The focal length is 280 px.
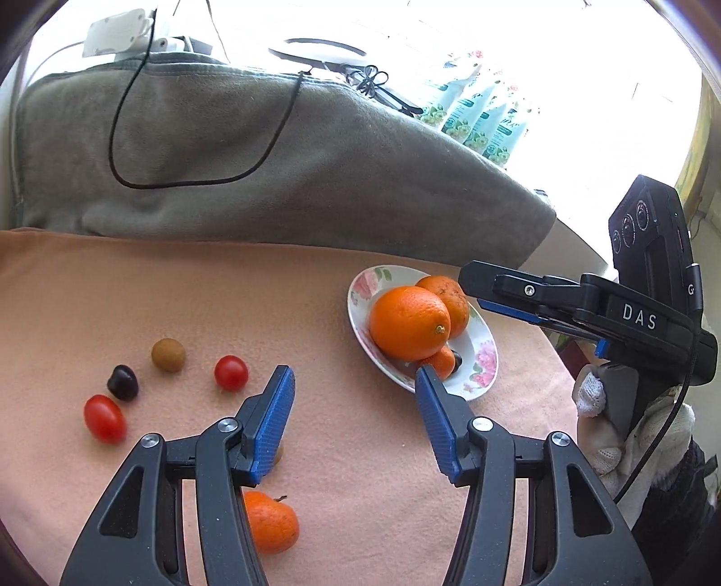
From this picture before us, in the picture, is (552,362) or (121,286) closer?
(121,286)

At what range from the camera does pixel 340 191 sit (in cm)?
26.5

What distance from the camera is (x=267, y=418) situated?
8.3 centimetres

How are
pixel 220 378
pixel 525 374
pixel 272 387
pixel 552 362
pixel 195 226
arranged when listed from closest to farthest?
pixel 272 387 → pixel 220 378 → pixel 195 226 → pixel 525 374 → pixel 552 362

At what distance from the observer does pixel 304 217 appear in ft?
0.91

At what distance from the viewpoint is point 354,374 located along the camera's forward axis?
0.774ft

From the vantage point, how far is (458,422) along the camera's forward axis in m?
0.08

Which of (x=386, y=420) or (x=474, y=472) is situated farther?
(x=386, y=420)

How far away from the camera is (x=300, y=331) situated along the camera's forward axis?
0.810 feet

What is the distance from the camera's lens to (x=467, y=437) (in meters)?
0.07

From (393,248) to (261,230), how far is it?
181 millimetres

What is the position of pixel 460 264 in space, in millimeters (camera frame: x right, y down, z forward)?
(180, -60, 444)

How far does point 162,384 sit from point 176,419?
0.03 metres

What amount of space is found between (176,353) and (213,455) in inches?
5.42

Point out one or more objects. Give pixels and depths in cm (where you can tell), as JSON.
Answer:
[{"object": "small mandarin", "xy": [439, 362]}, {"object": "dark fruit", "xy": [123, 383]}, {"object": "flowered plate", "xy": [482, 360], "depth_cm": 27.6}, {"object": "grey blanket", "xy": [270, 172], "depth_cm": 23.1}, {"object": "black cable", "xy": [198, 183]}, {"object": "brown longan", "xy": [168, 354], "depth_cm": 16.1}]

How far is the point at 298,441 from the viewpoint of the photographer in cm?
17.5

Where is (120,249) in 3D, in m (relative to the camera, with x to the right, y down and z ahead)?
(-0.252, -0.054, 0.214)

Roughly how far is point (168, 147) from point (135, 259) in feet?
0.39
